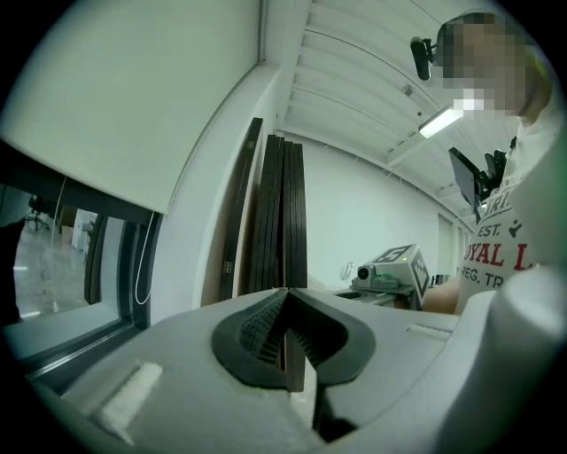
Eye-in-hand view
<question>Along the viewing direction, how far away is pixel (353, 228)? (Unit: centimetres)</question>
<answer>173.8 cm.</answer>
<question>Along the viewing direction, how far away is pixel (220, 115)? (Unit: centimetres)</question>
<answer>35.8 cm.</answer>
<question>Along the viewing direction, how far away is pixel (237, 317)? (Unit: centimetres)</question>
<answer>6.4 cm.</answer>
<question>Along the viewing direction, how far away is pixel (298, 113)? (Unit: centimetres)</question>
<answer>163.8 cm.</answer>
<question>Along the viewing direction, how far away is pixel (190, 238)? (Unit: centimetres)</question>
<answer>31.4 cm.</answer>
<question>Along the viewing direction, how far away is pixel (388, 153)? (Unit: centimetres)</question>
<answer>175.1 cm.</answer>
